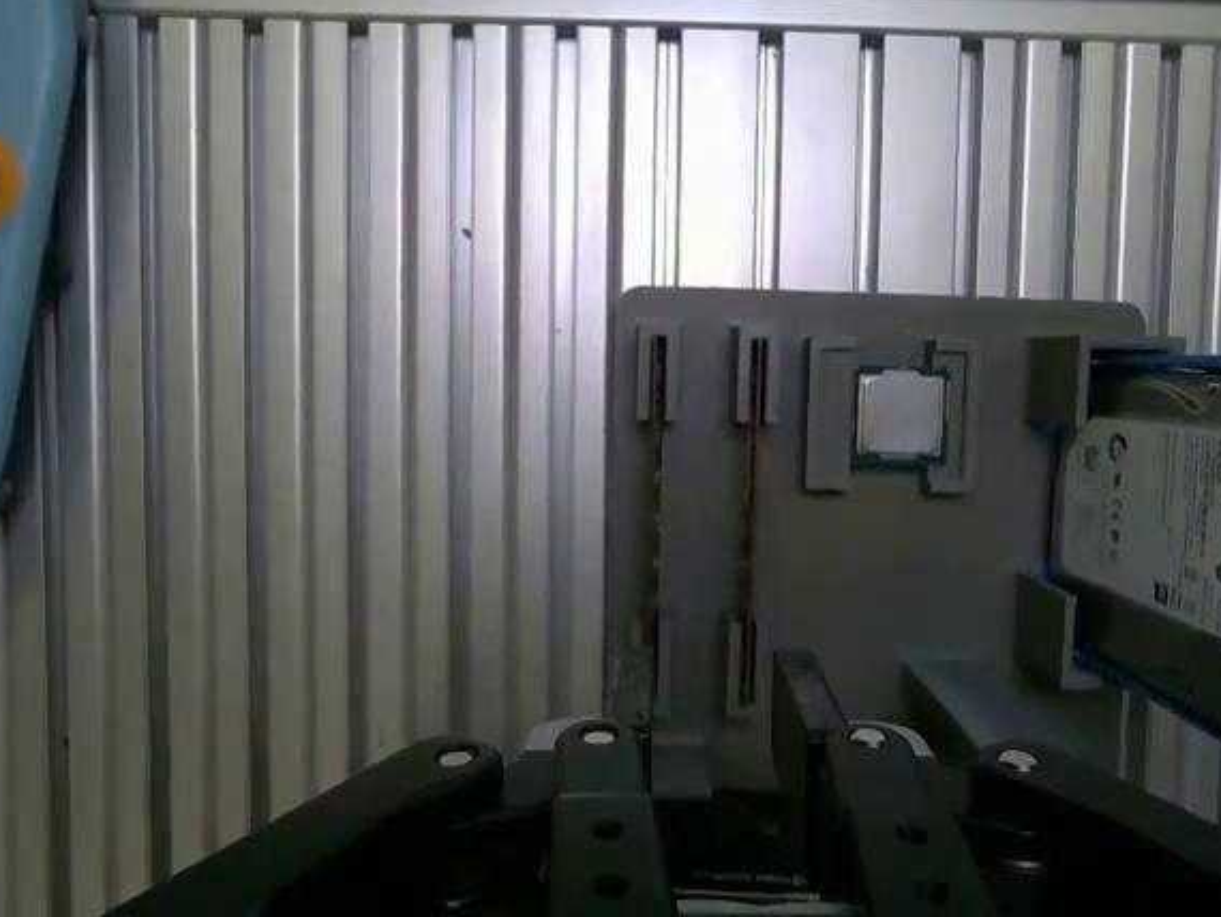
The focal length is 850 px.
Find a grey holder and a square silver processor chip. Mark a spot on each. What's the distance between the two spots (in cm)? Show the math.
Grey holder: pixel (823, 596), depth ≈ 32.8 cm
Square silver processor chip: pixel (902, 410), depth ≈ 31.3 cm
Gap in the image plane ≈ 7.7 cm
Depth gap = 32.8 - 31.3 = 1.5 cm
Straight-line distance = sqrt(gap in the image plane^2 + depth gap^2) = sqrt(7.7^2 + 1.5^2) = 7.8 cm
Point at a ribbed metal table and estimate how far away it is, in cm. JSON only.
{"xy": [354, 425], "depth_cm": 32.9}
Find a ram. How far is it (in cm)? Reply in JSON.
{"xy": [660, 530], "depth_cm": 32.5}
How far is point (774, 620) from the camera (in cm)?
32.8
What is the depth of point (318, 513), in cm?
33.0
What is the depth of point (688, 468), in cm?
32.3
